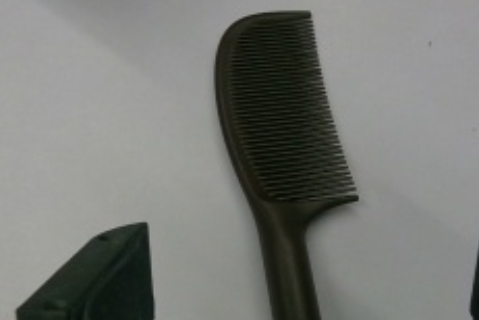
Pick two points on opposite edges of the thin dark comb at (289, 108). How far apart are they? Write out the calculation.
True span ≈ 4.7 cm
Edge pixels: (230, 124), (327, 99)
Span in the image = √((327 − 230)² + (124 − 99)²) = 100 px
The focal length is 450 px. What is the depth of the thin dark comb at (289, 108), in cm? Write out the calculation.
Depth = focal length × true span / span in the image = 450 × 4.7 / 100 = 21.1 cm
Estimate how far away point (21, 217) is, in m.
0.20
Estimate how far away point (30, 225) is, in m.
0.20
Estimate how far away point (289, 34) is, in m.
0.22
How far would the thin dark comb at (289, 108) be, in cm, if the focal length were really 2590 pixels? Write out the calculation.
Depth = focal length × true span / span in the image = 2590 × 4.7 / 100 = 121.7 cm
